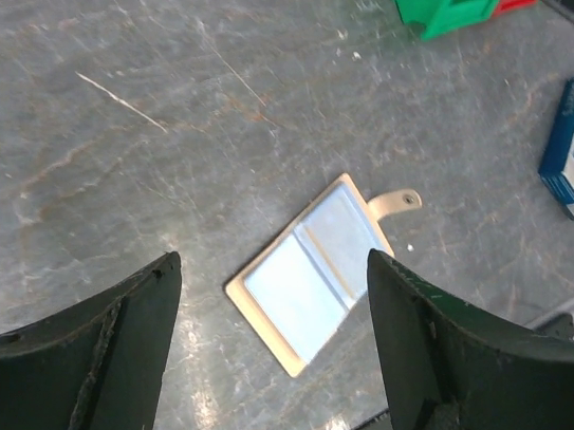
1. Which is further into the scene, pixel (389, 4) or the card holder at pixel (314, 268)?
pixel (389, 4)
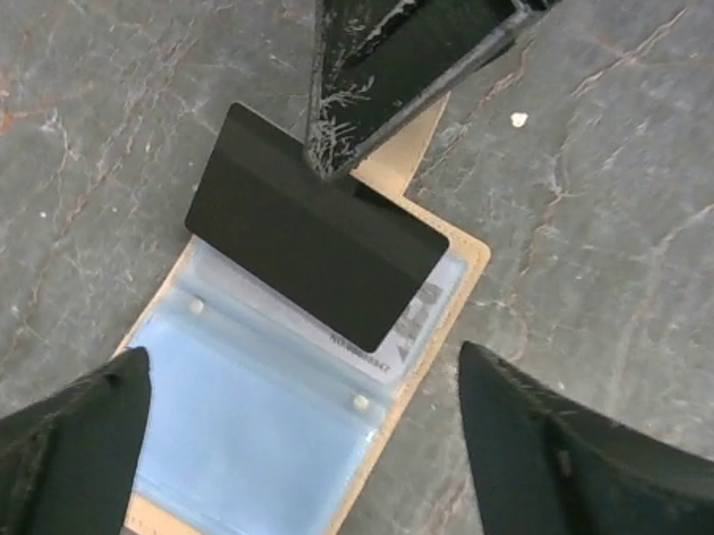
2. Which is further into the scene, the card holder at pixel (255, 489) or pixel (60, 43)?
pixel (60, 43)
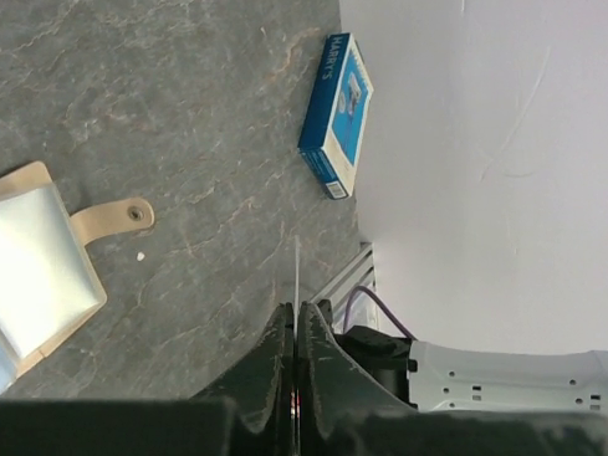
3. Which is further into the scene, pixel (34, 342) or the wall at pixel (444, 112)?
the wall at pixel (444, 112)
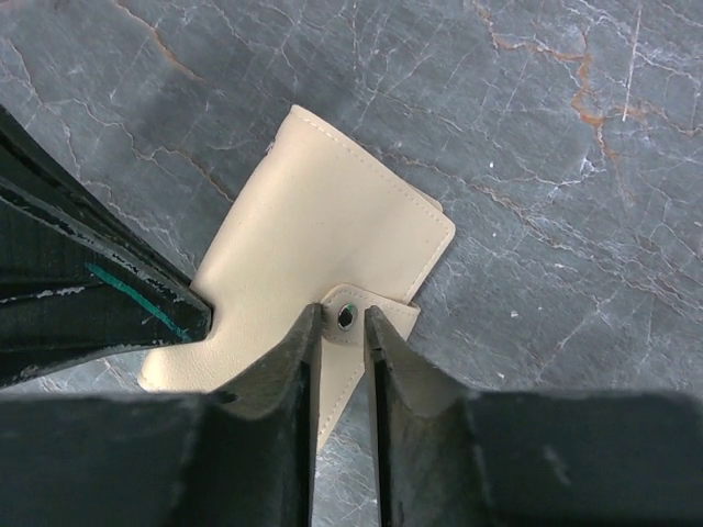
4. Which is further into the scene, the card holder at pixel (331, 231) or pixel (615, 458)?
the card holder at pixel (331, 231)
